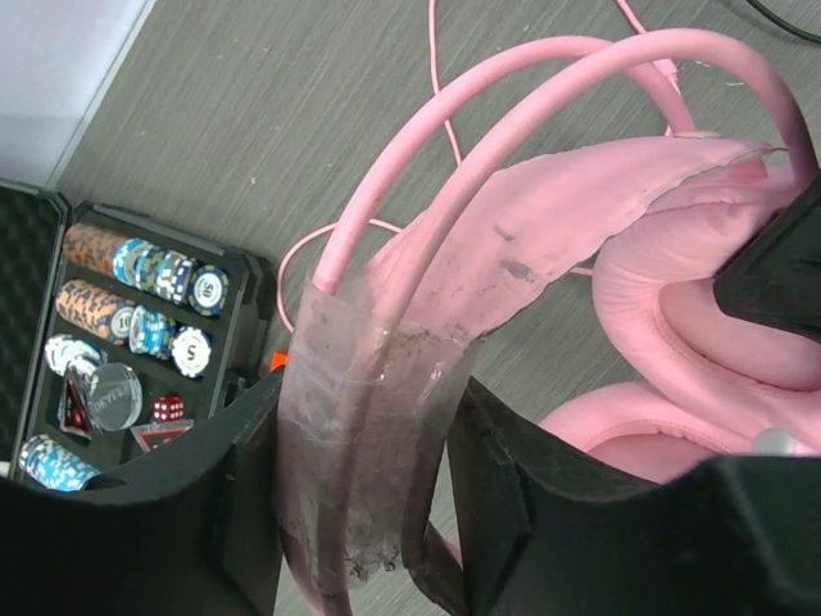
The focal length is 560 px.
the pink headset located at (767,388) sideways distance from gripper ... Right: 13 cm.
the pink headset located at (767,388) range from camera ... 18 cm.
